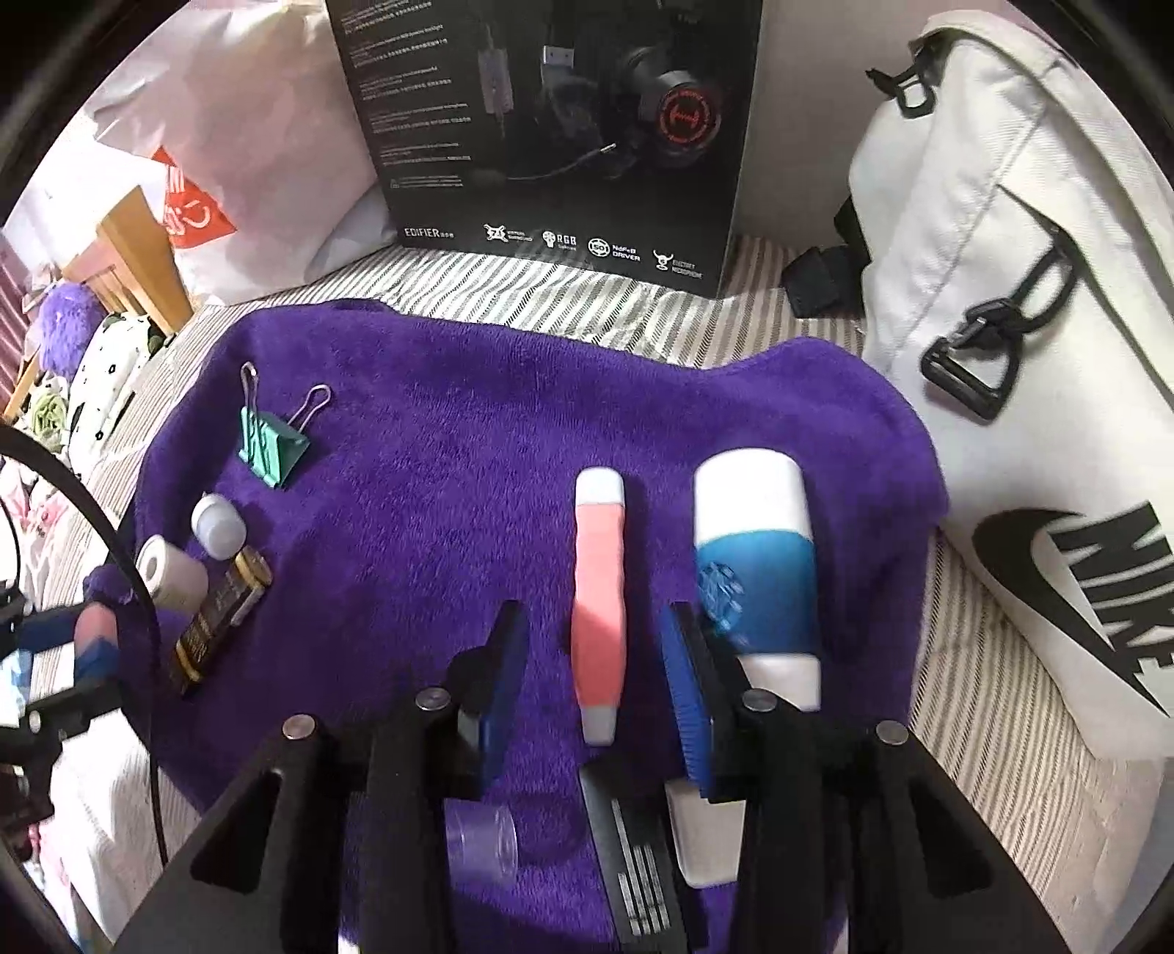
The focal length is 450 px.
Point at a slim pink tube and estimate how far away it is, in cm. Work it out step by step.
Pixel: (596, 614)
Edge pixels: (573, 606), (624, 606)
Span in pixels = 624 - 573 = 51 px
Real span ≈ 1.5 cm
Depth = focal length * real span / span in pixels = 450 * 1.5 / 51 = 13.2 cm
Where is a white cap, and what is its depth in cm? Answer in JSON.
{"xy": [748, 488], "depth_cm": 12.2}
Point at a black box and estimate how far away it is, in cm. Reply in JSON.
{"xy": [580, 133], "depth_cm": 15.2}
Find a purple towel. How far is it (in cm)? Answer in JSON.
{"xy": [425, 505], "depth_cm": 16.2}
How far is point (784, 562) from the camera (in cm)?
11.4
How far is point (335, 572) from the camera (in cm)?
15.0
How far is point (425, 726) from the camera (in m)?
0.068
